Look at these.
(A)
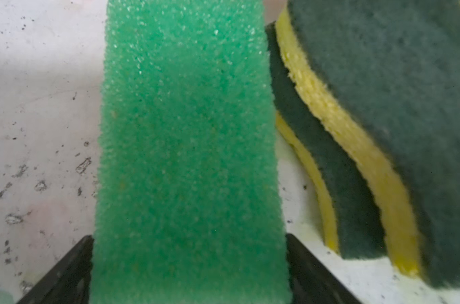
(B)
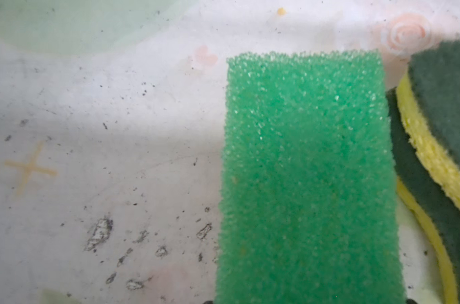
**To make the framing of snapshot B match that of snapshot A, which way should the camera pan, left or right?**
right

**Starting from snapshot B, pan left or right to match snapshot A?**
right

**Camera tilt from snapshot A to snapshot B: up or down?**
up

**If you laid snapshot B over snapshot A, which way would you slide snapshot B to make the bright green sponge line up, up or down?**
up

